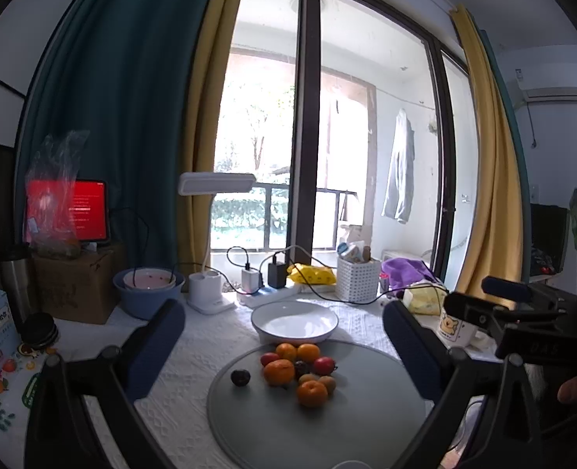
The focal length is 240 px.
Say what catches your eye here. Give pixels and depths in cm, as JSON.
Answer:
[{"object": "red tablet screen", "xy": [85, 214], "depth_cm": 42.8}]

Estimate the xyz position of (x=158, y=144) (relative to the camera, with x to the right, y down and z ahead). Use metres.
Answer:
(-0.304, -0.213, 0.476)

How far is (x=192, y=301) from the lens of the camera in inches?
20.77

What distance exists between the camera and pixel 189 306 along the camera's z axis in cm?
52.6

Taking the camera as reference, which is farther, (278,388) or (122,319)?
(122,319)

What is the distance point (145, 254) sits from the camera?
21.50 inches

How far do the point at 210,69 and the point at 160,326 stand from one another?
0.579 m

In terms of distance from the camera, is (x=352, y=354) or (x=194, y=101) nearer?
(x=352, y=354)

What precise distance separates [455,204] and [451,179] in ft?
0.433

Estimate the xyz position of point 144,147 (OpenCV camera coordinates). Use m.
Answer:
(-0.359, -0.218, 0.490)

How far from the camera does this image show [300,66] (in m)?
0.688

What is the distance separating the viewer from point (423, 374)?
69mm

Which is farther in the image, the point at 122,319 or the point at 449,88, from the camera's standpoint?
the point at 449,88

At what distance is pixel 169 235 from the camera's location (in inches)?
21.29

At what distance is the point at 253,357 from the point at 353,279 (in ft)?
1.066

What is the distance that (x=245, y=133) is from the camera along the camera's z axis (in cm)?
73.6

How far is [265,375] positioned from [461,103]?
1.782m

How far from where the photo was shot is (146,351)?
0.228ft
